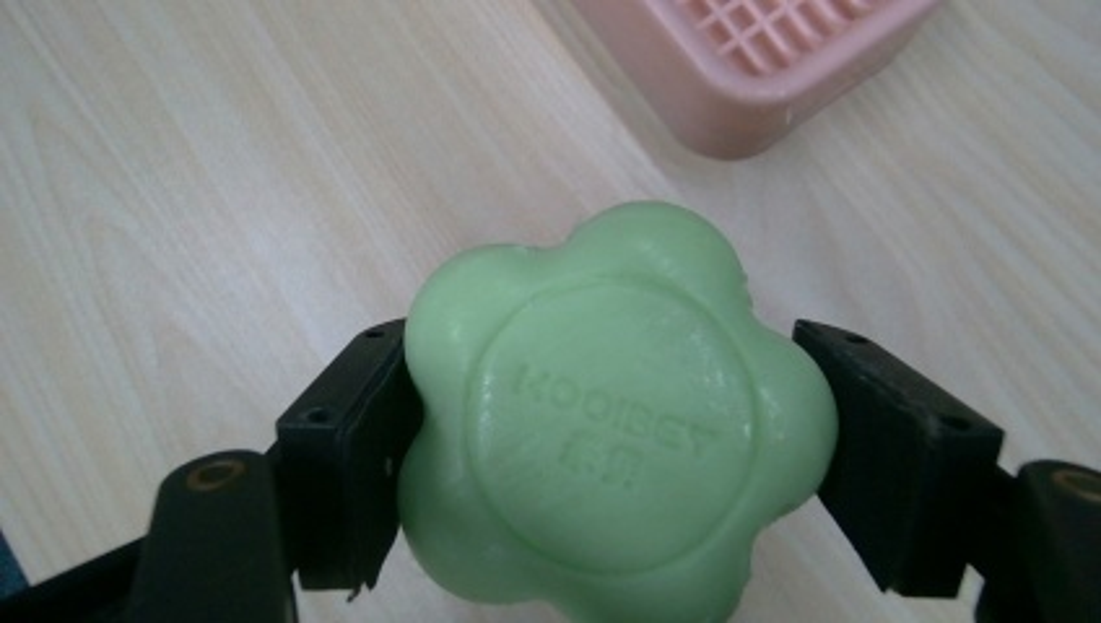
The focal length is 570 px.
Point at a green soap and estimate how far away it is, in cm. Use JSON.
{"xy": [629, 434], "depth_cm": 6.9}
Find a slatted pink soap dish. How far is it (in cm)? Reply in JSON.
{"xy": [686, 45], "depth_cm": 14.4}
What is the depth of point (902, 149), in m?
0.175
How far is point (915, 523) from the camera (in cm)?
6.8
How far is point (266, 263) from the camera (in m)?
0.176
